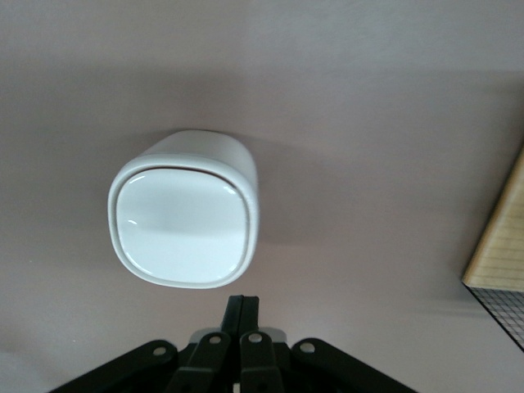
For a two-finger grasp, how wide is the lid at (182,219)? Round it.
Answer: 0.11 meters.
how far away is the lid at (182,219) from the camera in this shot
Round it.
Answer: 0.27 meters.
